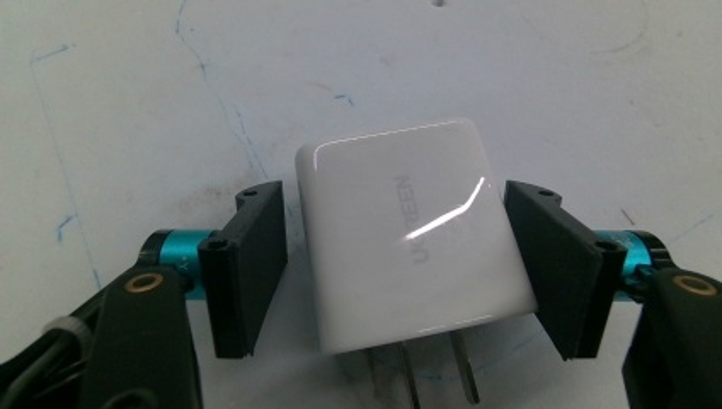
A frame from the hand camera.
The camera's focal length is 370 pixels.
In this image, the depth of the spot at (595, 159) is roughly 11.7 cm.
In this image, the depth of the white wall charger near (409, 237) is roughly 8.2 cm.
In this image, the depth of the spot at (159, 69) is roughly 12.9 cm.
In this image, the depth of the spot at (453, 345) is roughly 9.5 cm.
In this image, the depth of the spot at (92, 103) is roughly 12.4 cm.
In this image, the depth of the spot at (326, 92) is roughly 12.6 cm.
